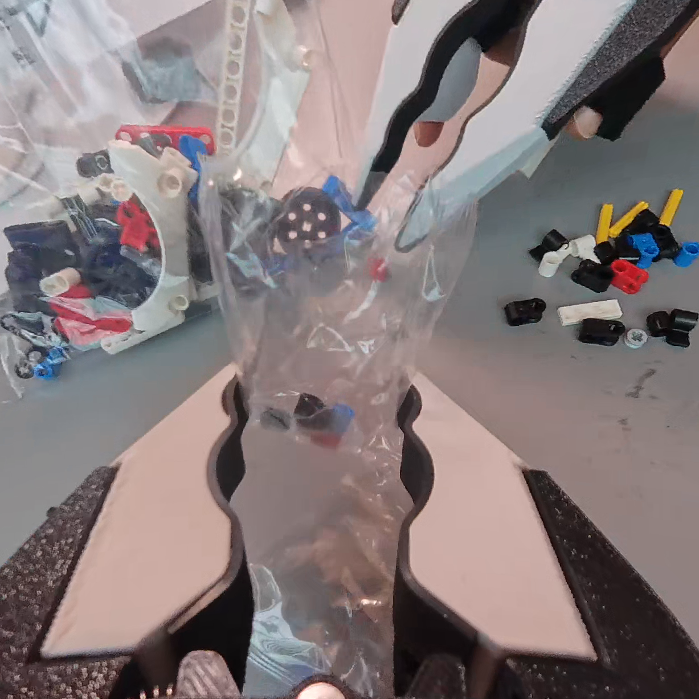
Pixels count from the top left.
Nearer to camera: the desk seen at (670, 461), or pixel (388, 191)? The desk seen at (670, 461).
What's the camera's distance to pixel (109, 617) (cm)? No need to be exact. 6 centimeters.
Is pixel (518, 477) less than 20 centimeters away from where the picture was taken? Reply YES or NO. YES.
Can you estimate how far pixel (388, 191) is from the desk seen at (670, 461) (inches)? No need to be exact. 6 inches.
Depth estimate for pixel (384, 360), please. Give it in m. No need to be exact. 0.11 meters.
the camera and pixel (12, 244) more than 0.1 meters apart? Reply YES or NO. YES.
